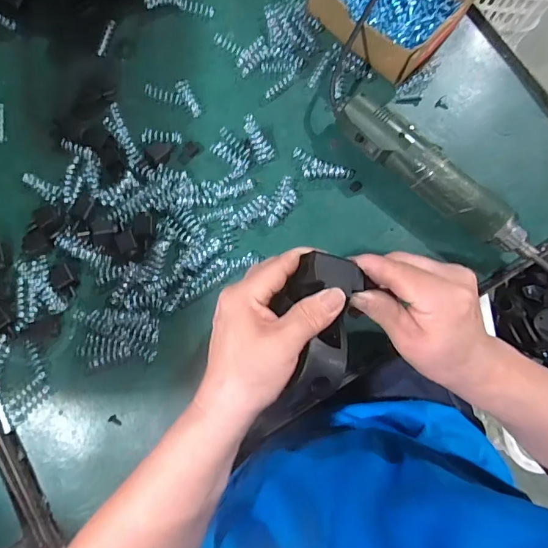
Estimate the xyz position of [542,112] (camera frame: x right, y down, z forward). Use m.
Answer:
(0.275, -0.167, 0.438)

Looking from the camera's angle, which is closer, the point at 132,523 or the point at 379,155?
the point at 132,523

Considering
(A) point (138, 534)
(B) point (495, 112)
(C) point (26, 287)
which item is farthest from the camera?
(B) point (495, 112)

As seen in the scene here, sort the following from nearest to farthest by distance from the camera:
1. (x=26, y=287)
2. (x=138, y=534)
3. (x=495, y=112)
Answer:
(x=138, y=534)
(x=26, y=287)
(x=495, y=112)

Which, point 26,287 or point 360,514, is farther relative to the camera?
point 26,287

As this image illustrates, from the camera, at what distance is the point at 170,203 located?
0.41 m

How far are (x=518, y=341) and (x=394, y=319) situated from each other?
666 millimetres

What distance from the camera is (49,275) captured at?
1.307 feet

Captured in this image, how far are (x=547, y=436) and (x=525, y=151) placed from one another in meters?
0.28

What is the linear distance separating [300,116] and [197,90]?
0.12m

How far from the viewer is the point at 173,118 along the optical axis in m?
0.43

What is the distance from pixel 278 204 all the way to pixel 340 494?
0.824 feet

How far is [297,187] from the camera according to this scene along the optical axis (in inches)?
16.75

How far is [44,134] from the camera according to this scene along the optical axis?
0.42m

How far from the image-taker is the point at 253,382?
26.9cm

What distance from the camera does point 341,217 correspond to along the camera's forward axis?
42.6 cm

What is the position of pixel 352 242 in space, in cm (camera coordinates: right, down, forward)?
(7.8, -3.2, 42.6)

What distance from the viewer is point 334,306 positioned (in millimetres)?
288

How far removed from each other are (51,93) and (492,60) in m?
0.47

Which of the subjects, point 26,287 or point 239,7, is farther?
point 239,7

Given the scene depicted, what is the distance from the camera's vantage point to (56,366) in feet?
1.30

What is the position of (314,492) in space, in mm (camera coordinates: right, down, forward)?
(30, 165, 332)

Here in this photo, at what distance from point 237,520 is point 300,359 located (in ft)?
0.47
